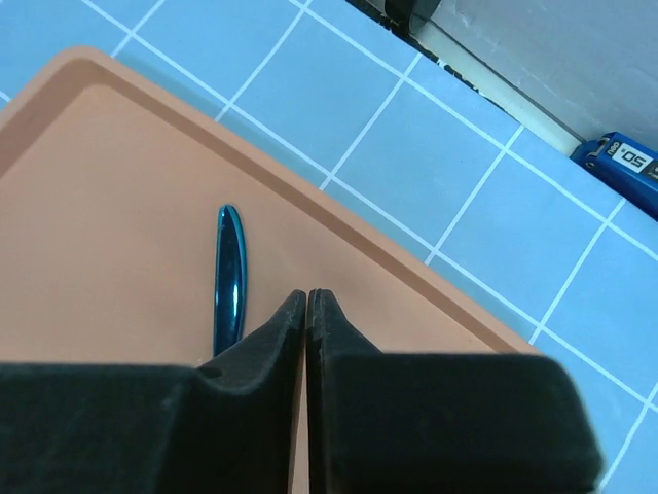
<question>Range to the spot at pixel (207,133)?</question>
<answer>22.6 cm</answer>
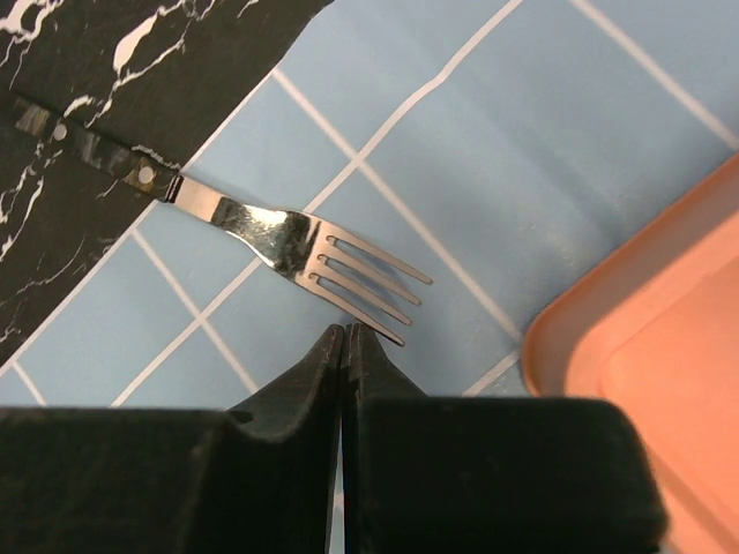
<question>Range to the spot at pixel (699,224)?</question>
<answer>10.3 cm</answer>
